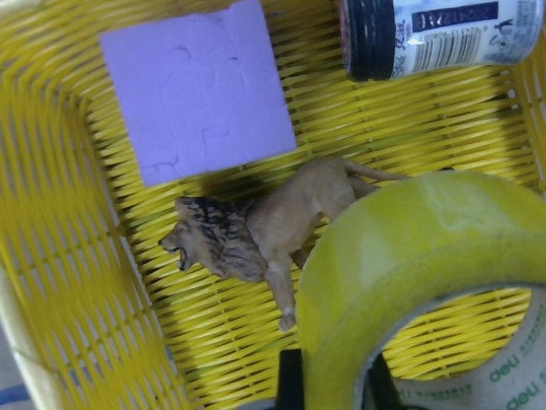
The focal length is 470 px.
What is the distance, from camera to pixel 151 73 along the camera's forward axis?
179 mm

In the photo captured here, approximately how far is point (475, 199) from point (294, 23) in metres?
0.147

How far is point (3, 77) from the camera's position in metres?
0.209

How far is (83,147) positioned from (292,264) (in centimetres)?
11.8

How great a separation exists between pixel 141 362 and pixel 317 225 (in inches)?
4.40

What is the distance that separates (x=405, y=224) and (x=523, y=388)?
89 mm

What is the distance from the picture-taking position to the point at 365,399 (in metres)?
0.139

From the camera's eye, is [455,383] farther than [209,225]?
No

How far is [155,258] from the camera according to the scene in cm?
25.0

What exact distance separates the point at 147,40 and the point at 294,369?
5.04 inches

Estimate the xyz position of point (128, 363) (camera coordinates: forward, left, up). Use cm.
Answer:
(23.1, 7.0, -7.7)

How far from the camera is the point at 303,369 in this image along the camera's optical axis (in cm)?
13.3

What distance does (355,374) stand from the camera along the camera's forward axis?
0.124 metres

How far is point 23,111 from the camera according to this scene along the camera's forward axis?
8.51 inches

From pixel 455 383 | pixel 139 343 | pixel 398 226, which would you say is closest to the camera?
pixel 398 226

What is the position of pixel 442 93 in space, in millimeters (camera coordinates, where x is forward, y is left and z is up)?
(236, -86, 56)

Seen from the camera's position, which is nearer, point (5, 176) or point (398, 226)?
point (398, 226)

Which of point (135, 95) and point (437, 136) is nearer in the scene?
point (135, 95)

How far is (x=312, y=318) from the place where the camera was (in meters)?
0.134

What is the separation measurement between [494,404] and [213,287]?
14.3cm

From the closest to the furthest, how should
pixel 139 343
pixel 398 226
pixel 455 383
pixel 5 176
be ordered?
1. pixel 398 226
2. pixel 455 383
3. pixel 5 176
4. pixel 139 343

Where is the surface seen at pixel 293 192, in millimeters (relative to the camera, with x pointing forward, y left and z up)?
(218, -9, 6)

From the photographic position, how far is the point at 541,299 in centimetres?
16.3
